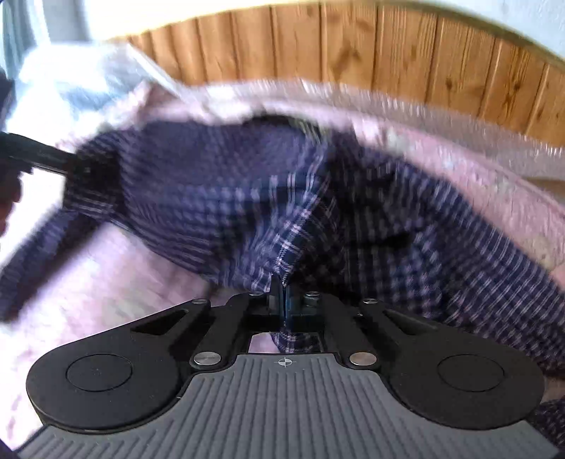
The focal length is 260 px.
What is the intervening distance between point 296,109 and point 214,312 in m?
0.396

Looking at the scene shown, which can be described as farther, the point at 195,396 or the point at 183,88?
the point at 183,88

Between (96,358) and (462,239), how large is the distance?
0.385m

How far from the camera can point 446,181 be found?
12.51 inches

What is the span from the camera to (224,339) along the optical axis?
0.227 feet

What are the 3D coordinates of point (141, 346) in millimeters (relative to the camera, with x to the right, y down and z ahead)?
(-40, 29, 61)

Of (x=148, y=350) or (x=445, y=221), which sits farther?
(x=445, y=221)

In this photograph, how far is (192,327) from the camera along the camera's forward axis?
0.248 ft

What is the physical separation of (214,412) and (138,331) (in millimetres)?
43

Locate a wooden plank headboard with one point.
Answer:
(406, 53)

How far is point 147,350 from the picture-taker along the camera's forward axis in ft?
0.196

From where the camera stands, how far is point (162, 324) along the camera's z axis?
0.078m

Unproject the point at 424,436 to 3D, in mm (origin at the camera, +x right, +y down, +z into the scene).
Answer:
(26, 37, 35)

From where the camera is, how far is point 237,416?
0.043 metres

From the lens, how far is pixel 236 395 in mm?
49

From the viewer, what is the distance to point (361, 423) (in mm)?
41

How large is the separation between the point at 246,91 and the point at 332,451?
0.487m
